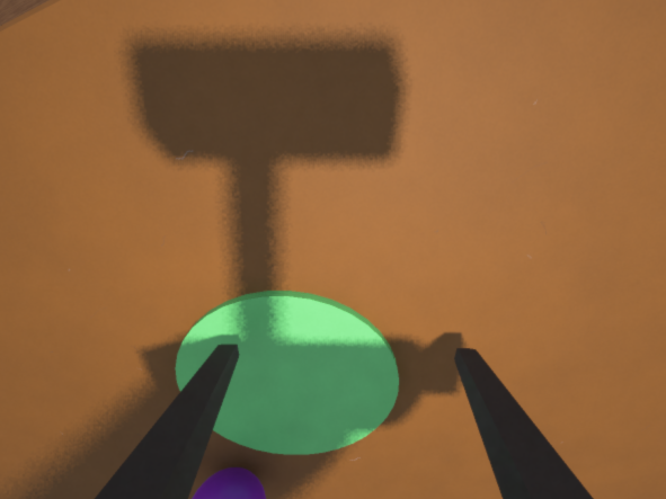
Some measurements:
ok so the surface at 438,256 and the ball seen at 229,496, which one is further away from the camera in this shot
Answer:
the ball seen at 229,496
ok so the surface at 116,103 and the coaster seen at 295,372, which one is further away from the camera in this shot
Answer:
the coaster seen at 295,372
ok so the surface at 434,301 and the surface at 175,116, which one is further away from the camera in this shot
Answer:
the surface at 434,301
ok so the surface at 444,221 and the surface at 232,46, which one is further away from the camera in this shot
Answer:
the surface at 444,221
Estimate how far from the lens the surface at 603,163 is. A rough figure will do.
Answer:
around 0.10 m
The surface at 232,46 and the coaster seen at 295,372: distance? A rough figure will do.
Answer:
around 0.12 m
